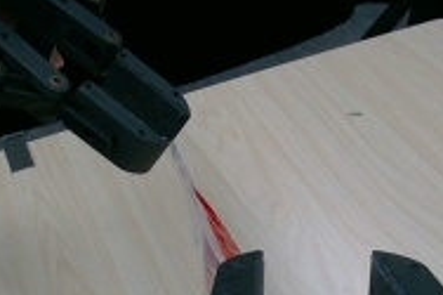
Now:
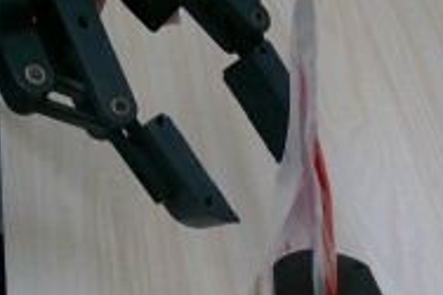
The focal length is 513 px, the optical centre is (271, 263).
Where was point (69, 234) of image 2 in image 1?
out of view
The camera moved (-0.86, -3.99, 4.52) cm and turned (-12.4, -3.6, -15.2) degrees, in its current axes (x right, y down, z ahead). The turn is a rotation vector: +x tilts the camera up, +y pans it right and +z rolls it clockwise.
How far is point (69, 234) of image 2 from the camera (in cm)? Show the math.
Same point in image 1: out of view, so can't triangulate
Depth by eye ~ 32.1 cm
